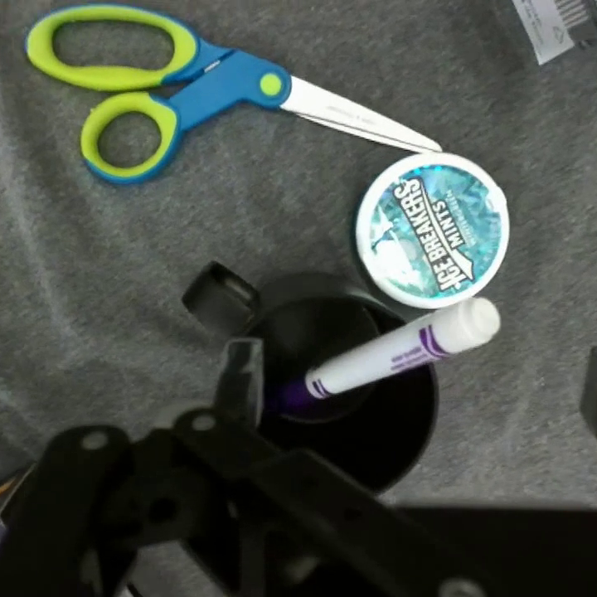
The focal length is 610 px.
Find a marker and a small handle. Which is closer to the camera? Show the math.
Marker: at (398, 352), depth ≈ 20.5 cm
Small handle: at (222, 296), depth ≈ 23.6 cm
Depths: 20.5 < 23.6
Answer: marker
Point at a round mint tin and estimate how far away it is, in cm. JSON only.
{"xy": [431, 231], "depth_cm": 30.6}
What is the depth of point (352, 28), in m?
0.305
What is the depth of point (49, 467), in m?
0.100
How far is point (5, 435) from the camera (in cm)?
32.4
